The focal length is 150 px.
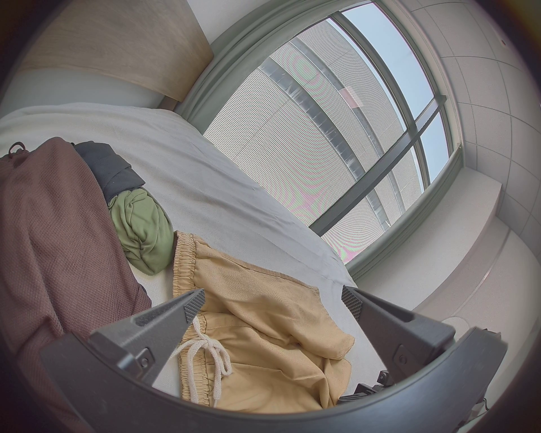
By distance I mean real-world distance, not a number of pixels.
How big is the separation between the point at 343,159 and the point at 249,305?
56.23 inches

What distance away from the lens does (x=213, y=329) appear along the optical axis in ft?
0.481

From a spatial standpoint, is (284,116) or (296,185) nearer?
(284,116)

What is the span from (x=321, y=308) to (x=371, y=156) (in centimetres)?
150.3

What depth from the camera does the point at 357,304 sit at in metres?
0.071

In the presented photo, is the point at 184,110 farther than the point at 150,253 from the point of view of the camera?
Yes

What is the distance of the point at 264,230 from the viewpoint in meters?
0.538

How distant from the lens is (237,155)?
1.092 metres

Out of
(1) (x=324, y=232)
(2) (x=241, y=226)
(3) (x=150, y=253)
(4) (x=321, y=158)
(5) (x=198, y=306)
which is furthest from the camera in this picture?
(1) (x=324, y=232)

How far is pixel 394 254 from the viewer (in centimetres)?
159.7

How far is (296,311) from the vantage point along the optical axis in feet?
0.748

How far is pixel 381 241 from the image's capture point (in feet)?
4.909

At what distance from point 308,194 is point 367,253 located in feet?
3.550

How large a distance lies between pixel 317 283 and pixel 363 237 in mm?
1426

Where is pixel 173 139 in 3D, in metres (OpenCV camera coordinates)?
(-0.383, -0.303, 0.469)

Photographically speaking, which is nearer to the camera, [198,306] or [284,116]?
[198,306]

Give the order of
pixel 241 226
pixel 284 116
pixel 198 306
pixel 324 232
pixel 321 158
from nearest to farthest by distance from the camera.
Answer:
pixel 198 306 → pixel 241 226 → pixel 284 116 → pixel 321 158 → pixel 324 232

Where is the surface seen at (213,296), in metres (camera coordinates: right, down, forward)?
(-0.072, 0.100, 0.163)

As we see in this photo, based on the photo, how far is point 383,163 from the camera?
3.969 feet

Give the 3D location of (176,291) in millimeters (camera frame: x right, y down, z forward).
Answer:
(-117, 93, 151)

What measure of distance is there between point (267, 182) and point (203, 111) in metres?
0.735

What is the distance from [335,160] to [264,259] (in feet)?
3.963

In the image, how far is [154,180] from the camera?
268mm
